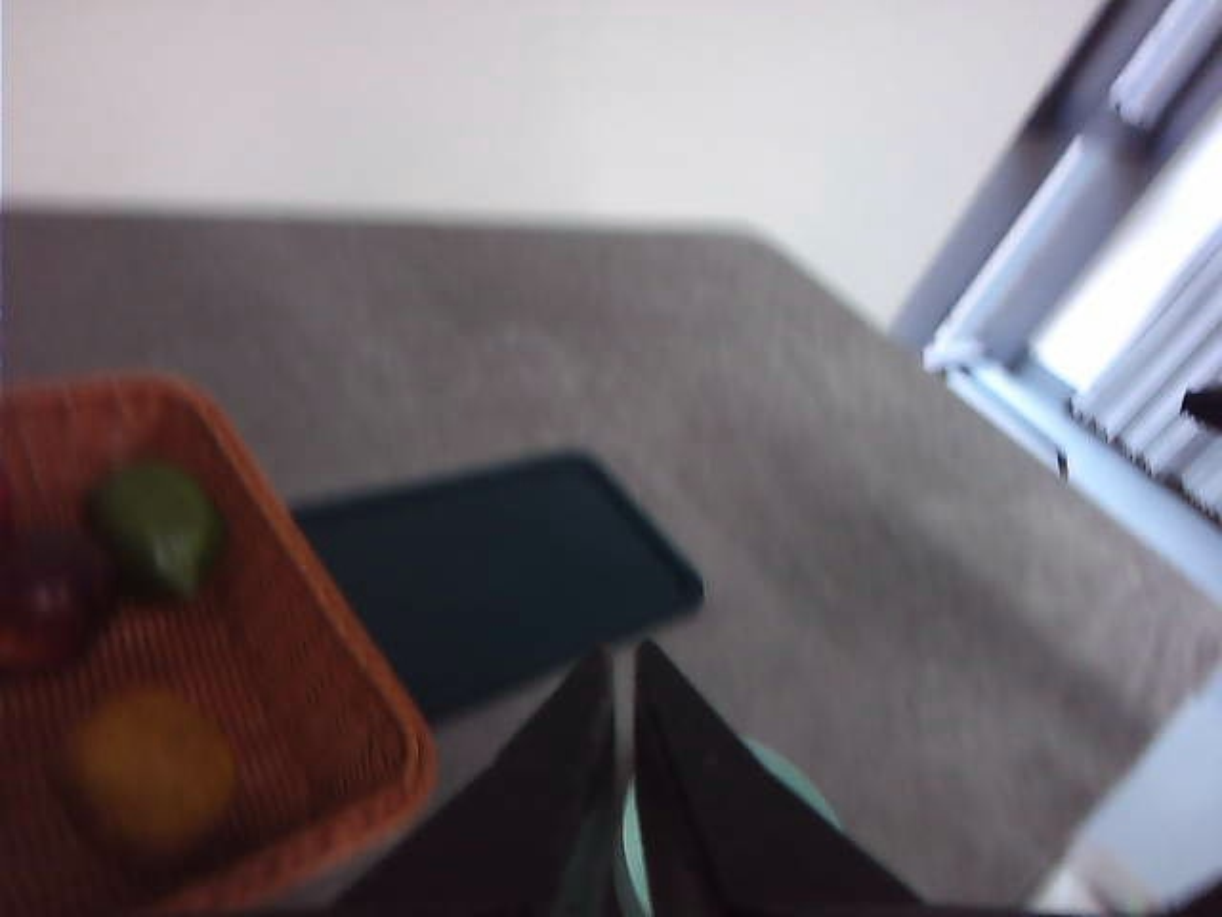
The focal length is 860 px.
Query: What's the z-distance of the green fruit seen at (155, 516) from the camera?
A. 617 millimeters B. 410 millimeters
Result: B
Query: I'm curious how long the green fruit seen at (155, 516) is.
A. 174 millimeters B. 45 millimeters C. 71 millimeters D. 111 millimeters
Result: C
